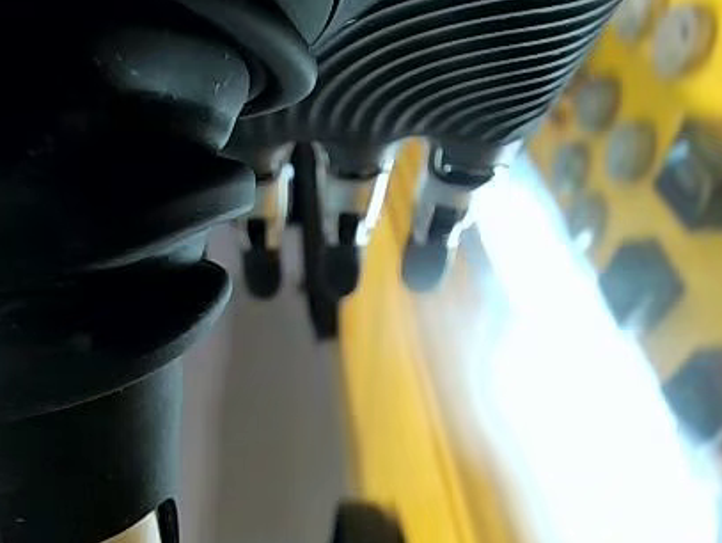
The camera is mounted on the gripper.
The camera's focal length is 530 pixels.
### I'd like the distance from the camera to the surface at x=304, y=118.
10.6 centimeters.

### need distance the surface at x=206, y=187 to the surface at x=421, y=50
4.5 centimeters.

### Work out how far the surface at x=584, y=43 is from the camera's viewpoint.
9.8 centimeters.

